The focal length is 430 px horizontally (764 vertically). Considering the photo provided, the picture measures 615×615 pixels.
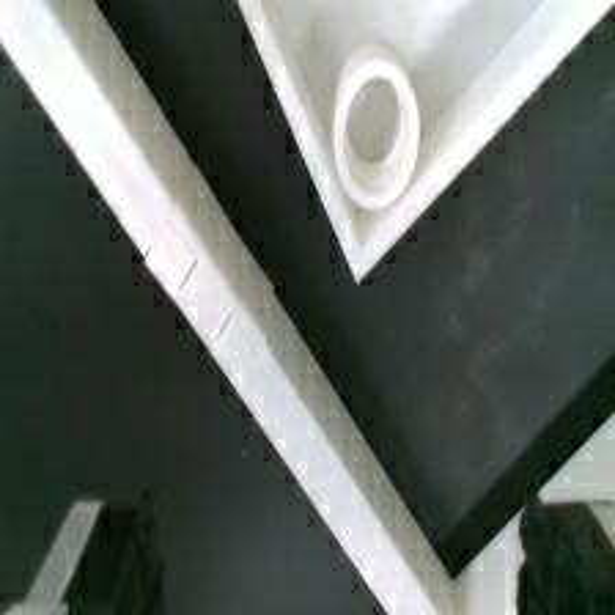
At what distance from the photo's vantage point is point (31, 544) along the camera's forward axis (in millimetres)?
265

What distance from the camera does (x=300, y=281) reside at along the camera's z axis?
8.42 inches

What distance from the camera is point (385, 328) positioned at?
0.22m

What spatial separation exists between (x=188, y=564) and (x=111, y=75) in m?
0.17

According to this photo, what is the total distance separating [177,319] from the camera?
0.724 ft

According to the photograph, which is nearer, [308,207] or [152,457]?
[308,207]

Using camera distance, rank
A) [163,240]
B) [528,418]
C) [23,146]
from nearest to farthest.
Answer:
[163,240] → [23,146] → [528,418]

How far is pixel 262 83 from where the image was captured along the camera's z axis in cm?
19.0

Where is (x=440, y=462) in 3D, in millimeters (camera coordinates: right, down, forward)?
(71, 50, 239)

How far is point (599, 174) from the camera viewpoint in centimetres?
19.6

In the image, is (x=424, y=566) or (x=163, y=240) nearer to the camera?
(x=163, y=240)

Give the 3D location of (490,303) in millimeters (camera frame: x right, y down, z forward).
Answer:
(88, 0, 215)

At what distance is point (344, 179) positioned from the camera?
0.17m

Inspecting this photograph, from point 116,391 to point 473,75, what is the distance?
19.7 centimetres

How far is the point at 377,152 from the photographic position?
0.19 meters

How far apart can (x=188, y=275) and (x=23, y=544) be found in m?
0.17

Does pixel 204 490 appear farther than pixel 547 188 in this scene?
Yes

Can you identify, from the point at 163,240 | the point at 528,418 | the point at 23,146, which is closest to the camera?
the point at 163,240

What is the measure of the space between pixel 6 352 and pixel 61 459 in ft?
0.14

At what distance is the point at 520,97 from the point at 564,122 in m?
0.05

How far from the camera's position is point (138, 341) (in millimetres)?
225

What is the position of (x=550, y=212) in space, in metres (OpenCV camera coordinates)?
(0.110, -0.023, 0.202)

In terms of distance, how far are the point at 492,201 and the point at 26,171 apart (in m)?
0.22
